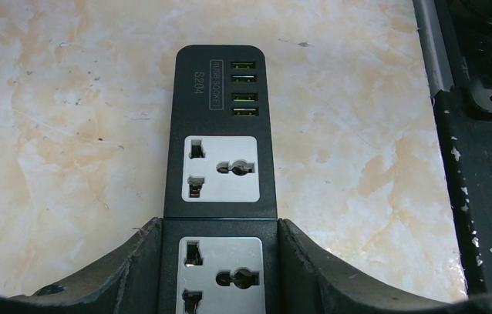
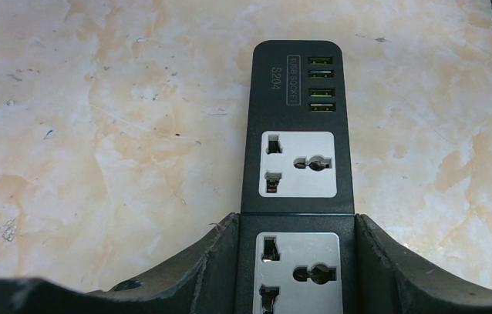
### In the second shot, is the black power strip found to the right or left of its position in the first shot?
Right

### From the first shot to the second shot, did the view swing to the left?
Yes

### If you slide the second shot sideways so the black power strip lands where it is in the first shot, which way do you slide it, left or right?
Left

